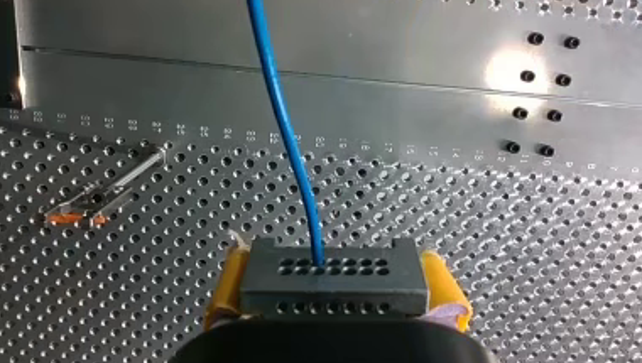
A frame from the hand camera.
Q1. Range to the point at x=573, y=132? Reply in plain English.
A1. The point at x=573, y=132 sits about 439 mm away.

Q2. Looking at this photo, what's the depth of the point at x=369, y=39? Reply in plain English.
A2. About 418 mm.

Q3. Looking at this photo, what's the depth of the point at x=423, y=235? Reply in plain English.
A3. Around 466 mm.

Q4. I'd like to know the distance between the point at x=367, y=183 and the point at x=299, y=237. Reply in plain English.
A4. approx 80 mm

